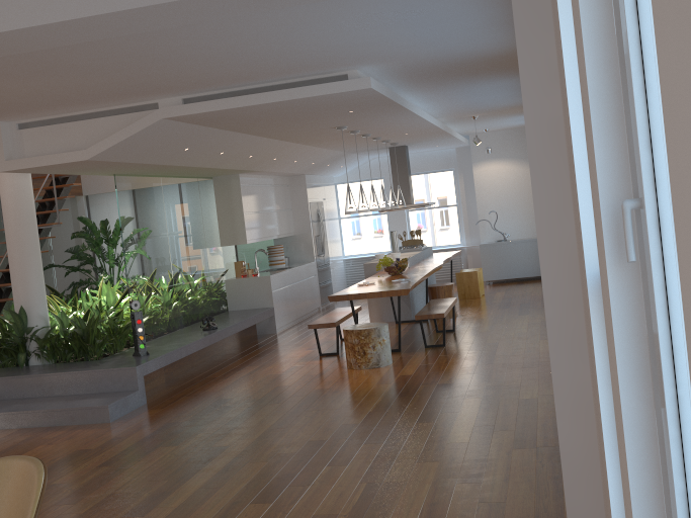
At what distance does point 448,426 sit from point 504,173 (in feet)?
34.2

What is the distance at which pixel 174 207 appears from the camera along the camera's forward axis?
1119 centimetres

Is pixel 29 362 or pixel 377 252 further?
pixel 377 252

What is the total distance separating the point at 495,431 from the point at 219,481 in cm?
185

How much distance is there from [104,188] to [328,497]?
31.3 ft

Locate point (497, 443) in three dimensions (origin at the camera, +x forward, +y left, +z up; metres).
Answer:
(5.73, -0.96, -1.17)

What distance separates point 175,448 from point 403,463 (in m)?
1.90

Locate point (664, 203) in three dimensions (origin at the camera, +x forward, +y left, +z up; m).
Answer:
(1.27, -0.45, 0.08)

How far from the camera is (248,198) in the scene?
12.7 metres

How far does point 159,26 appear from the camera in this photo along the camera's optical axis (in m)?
4.59

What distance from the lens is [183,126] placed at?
8.10 m

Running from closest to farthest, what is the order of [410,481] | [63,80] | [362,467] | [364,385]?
[410,481]
[362,467]
[63,80]
[364,385]

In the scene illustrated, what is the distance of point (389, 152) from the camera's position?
15.7 metres

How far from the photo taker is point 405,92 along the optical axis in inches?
358

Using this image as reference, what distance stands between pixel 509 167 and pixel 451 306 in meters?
6.46

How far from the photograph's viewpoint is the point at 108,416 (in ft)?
25.3

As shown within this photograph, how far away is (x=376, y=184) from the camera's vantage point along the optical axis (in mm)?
17352

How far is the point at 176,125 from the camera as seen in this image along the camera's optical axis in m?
7.95

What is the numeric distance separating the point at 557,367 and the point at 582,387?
10 centimetres

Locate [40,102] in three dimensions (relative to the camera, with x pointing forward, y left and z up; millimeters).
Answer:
(7074, 2417, 1241)

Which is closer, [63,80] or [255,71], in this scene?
[63,80]

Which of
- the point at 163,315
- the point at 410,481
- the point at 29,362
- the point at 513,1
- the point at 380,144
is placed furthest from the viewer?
the point at 380,144
